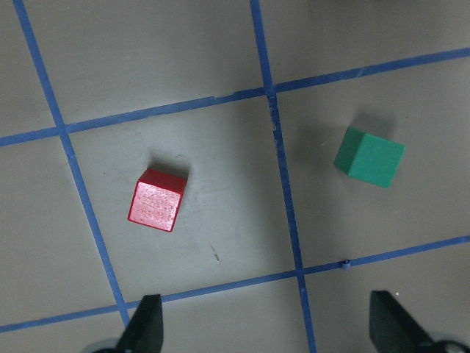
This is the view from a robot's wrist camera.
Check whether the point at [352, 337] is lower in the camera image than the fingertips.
Yes.
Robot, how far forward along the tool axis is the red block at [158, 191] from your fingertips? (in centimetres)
About 19.8 centimetres.
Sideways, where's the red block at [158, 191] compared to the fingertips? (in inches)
3.8 inches to the left.
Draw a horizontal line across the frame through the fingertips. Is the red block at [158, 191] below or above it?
Above.
